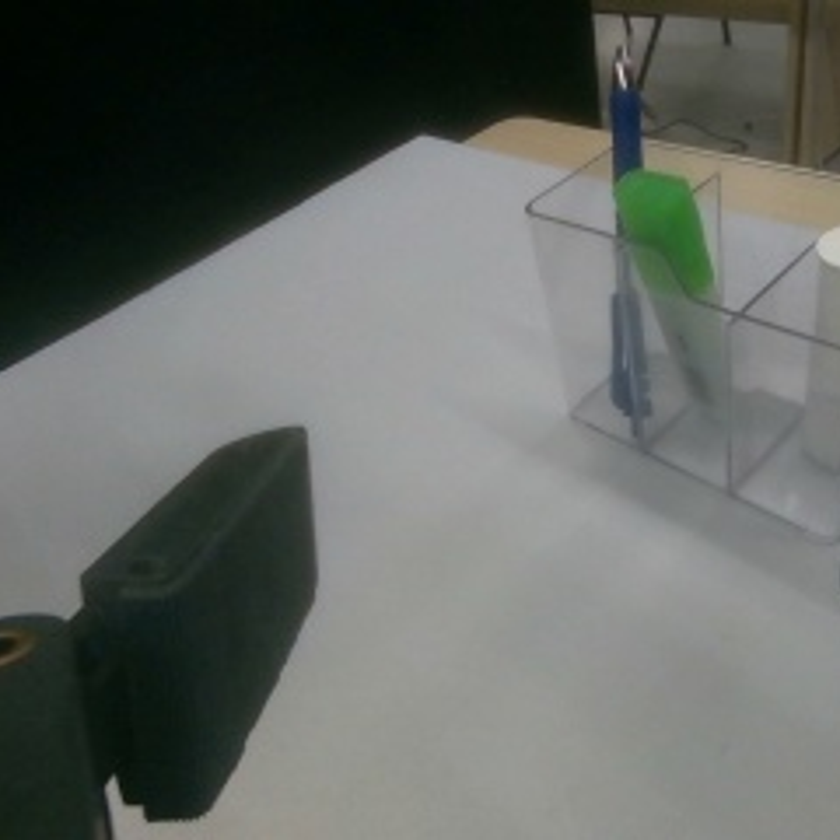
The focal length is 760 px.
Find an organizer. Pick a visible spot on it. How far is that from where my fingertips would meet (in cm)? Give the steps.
Where the fingertips would meet: at (570, 464), depth ≈ 11.2 cm
Organizer: at (687, 369), depth ≈ 26.2 cm
Forward = object depth − fingertip depth = 26.2 − 11.2 = 15.0 cm
Right of the fingertips ≈ 5.2 cm
Down from the fingertips ≈ -2.4 cm
Straight-line distance = √(forward² + right² + down²) = √(15.0² + 5.2² + (-2.4)²) = 16.1 cm
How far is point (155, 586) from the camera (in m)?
0.064
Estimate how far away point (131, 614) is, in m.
0.063
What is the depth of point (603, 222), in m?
0.298
